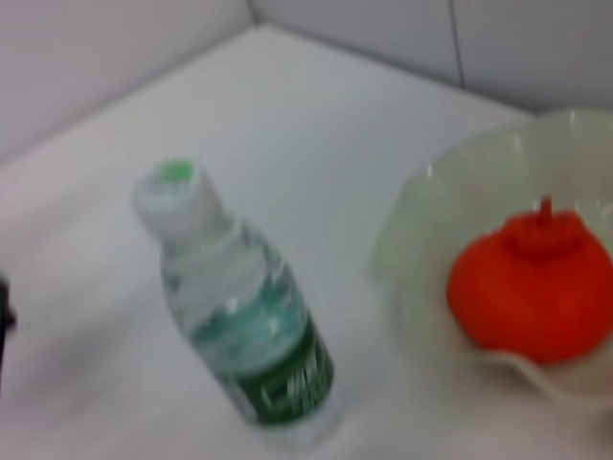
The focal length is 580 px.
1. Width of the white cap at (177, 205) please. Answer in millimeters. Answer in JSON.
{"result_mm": 31}
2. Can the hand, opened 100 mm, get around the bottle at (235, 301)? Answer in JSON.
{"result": true}
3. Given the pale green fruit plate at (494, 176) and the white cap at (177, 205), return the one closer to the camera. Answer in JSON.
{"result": "white cap"}
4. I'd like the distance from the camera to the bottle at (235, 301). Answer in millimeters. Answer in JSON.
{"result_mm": 252}
